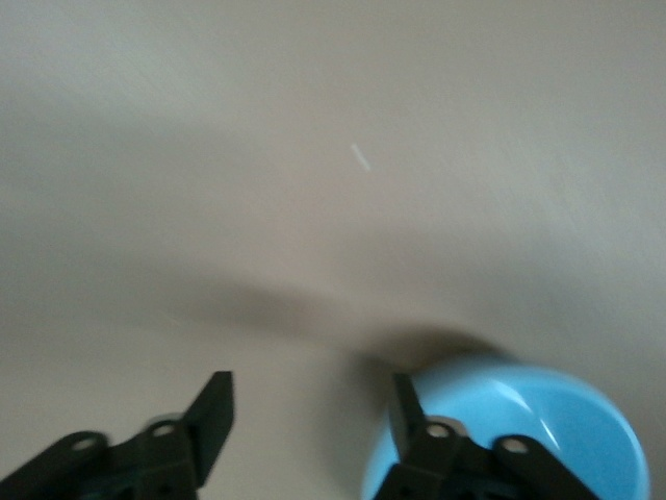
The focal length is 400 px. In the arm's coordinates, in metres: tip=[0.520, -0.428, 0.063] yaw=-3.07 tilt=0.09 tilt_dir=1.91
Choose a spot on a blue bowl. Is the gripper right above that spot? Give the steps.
Blue bowl: at (497, 396)
Where the gripper would land: (315, 343)
Offset right in the picture ≈ 0.102 m
Offset up in the picture ≈ -0.029 m
Picture right, in the arm's axes = (cos(yaw), sin(yaw)) = (cos(-3.07), sin(-3.07)) = (-0.997, -0.072)
Picture up, in the arm's axes = (-sin(yaw), cos(yaw)) = (0.072, -0.997)
Move = offset right × picture right + offset up × picture up = 0.102 × (-0.997, -0.072) + (-0.029) × (0.072, -0.997) = (-0.104, 0.022) m
Goal = tip + move = (0.520, -0.428) + (-0.104, 0.022) = (0.416, -0.406) m
Length of the move = √((-0.104)² + 0.022²) = 0.106 m
Lined up (within 0.02 m)? 0.106 ≥ 0.02, so no
